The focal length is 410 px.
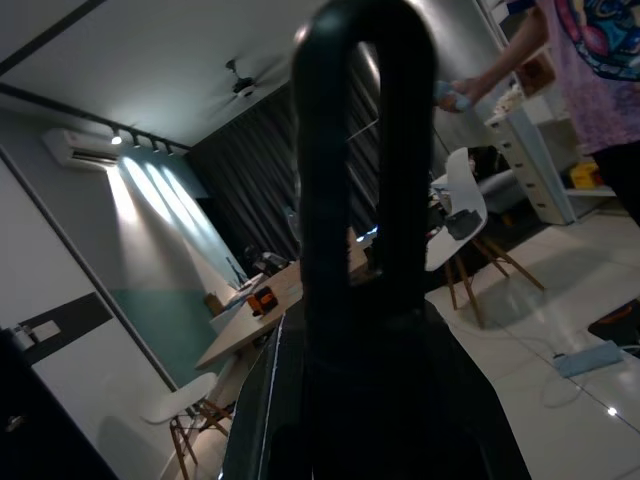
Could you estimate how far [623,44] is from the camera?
0.645m

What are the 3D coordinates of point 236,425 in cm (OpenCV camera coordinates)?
(-1.4, 3.2, 7.0)

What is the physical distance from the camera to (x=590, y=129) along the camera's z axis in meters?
0.768

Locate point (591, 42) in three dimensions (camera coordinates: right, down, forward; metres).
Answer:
(0.461, -0.331, 0.682)

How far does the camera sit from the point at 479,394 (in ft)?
0.241

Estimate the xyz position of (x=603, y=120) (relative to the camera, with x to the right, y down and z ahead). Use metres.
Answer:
(0.514, -0.213, 0.727)

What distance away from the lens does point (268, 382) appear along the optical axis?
7.3cm

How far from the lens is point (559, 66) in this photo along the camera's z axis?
0.774 metres

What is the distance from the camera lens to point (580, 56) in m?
0.710

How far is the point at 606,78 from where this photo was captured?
682 mm

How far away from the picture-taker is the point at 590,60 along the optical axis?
0.694m

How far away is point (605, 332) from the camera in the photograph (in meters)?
1.356
